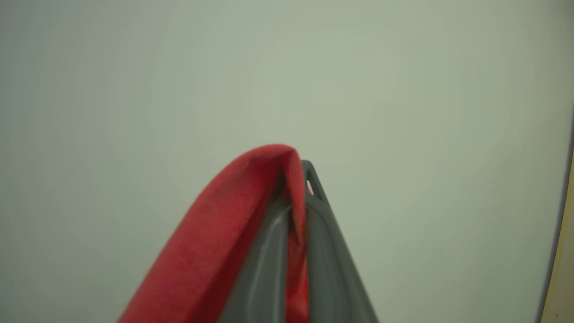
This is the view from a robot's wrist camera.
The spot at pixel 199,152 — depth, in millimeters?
It's 351 mm away.

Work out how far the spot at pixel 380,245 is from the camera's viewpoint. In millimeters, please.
About 501 mm from the camera.

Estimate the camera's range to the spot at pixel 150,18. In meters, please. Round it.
Close to 0.30 m.

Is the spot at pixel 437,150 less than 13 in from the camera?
No

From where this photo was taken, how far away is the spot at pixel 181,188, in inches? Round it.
Approximately 14 in.

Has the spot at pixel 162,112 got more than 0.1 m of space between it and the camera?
Yes

